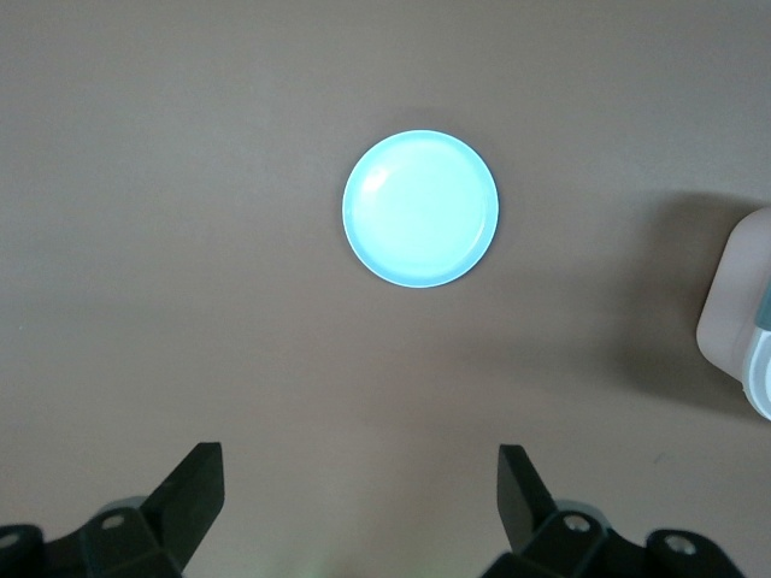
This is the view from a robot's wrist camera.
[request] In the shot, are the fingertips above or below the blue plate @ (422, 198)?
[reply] below
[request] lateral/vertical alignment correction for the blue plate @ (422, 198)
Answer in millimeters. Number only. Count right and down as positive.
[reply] [49, -143]
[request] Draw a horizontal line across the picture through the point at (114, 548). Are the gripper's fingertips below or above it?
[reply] above
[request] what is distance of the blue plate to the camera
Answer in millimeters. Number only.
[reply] 565
